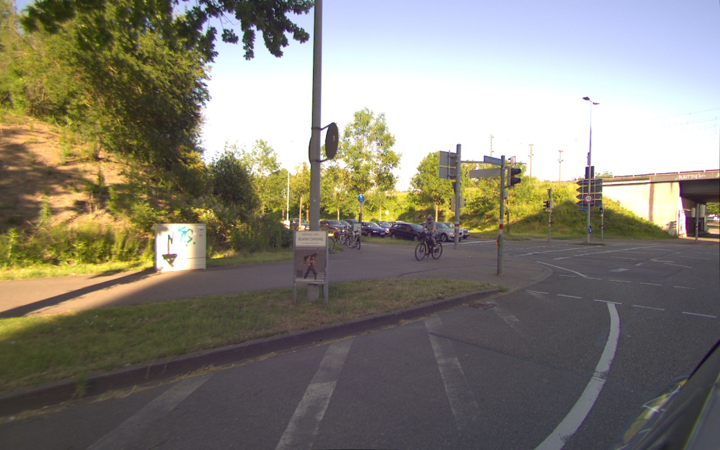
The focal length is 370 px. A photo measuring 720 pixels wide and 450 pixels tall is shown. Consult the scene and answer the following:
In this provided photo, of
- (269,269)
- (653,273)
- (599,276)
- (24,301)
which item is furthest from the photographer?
(653,273)

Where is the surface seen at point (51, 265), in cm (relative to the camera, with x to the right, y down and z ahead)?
(-733, 103, 900)

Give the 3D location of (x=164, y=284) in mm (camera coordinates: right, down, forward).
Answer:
(-3756, 1206, 7339)

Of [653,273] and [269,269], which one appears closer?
[269,269]

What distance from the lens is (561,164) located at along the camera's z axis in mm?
71830

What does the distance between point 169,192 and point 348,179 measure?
17.9m

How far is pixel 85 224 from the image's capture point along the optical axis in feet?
32.7

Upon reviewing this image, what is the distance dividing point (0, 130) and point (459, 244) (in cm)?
2382

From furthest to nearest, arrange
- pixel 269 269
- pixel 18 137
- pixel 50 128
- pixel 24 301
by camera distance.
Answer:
1. pixel 50 128
2. pixel 18 137
3. pixel 269 269
4. pixel 24 301

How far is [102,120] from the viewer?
14.3 meters

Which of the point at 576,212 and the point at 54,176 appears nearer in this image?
the point at 54,176

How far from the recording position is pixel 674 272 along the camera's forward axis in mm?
12247

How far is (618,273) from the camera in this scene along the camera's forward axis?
11756 mm

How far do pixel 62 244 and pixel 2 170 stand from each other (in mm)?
5028

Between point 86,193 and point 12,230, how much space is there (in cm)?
427

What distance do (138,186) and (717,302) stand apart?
17.3m

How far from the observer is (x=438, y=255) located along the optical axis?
15.5m

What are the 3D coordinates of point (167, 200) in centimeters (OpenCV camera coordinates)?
(-702, -75, 1389)

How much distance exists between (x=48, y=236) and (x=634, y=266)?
18893 millimetres

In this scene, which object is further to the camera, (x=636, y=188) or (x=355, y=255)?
(x=636, y=188)

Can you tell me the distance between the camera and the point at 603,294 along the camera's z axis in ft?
26.5

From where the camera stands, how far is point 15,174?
11856mm

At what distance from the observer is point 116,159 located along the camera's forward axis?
17.3 meters
